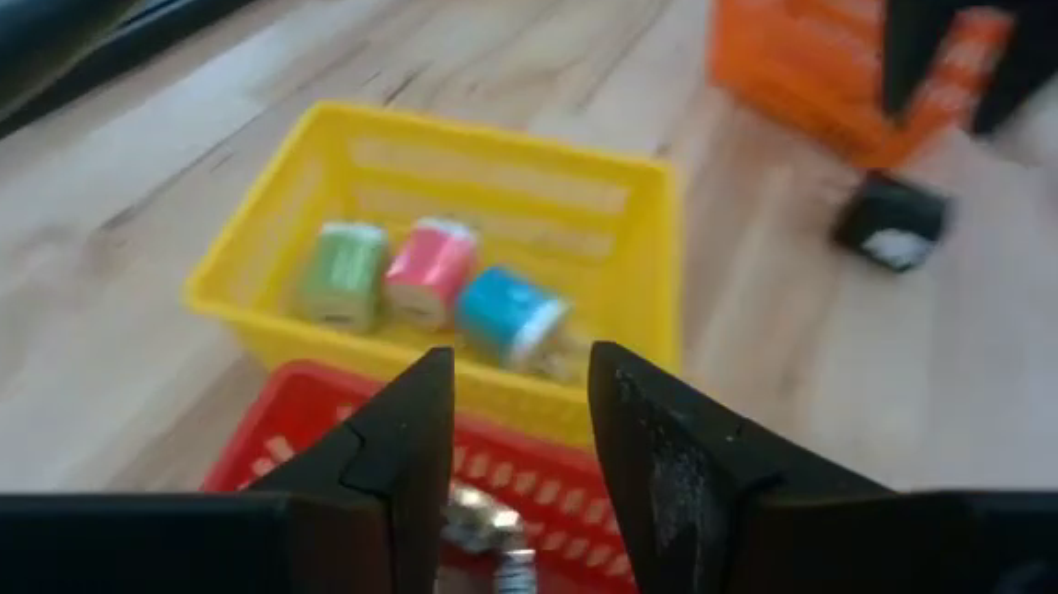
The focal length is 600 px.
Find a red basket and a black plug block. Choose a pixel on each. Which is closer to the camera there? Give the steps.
Red basket: pixel (540, 475), depth ≈ 16.1 cm
Black plug block: pixel (893, 219), depth ≈ 26.8 cm
Compare the depths: 16.1 < 26.8
Answer: red basket
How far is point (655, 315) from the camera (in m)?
0.196
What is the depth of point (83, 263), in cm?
26.1
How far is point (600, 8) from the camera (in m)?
0.436
